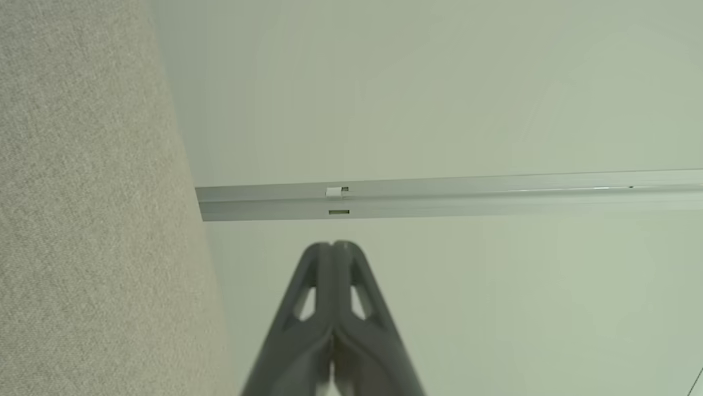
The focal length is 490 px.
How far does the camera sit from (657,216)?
79.7cm

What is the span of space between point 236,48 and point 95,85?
0.42 m

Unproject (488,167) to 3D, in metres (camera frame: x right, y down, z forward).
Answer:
(0.211, -0.048, 0.753)

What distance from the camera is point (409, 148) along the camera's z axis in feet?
2.42

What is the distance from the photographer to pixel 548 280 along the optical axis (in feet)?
2.81

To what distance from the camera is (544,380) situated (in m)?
0.98

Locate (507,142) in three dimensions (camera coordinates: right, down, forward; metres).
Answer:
(0.232, -0.083, 0.734)

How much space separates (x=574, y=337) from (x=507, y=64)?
21.65 inches

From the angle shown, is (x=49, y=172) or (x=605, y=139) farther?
(x=605, y=139)

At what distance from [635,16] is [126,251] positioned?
0.68 meters

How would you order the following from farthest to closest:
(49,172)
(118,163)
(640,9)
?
(640,9) → (118,163) → (49,172)

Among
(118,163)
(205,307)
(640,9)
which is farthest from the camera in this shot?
(640,9)

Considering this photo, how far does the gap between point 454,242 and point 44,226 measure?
0.69m

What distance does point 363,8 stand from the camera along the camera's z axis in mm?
641

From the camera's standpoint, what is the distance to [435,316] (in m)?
0.90

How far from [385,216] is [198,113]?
1.105 feet

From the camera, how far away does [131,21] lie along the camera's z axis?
0.33m

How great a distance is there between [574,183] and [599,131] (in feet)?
0.28

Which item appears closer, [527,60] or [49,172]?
[49,172]

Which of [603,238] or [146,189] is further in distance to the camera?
[603,238]

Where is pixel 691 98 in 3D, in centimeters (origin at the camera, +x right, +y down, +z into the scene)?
(48.2, -14.1, 70.9)

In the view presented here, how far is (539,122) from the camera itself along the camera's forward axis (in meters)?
0.72

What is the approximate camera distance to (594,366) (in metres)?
0.96
